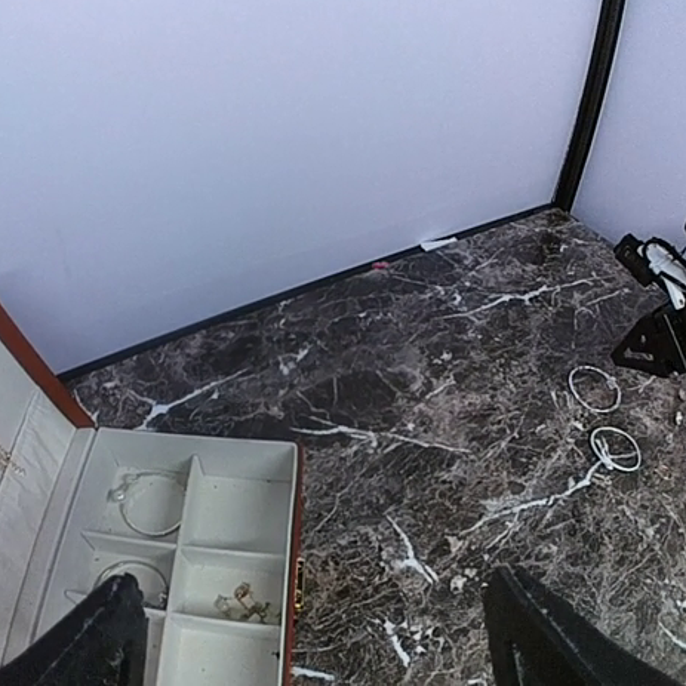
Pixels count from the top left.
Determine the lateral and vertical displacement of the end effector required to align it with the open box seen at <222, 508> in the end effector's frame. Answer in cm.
left: 7.3 cm, down: 21.0 cm
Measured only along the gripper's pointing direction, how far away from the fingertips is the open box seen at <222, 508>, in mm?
245 mm
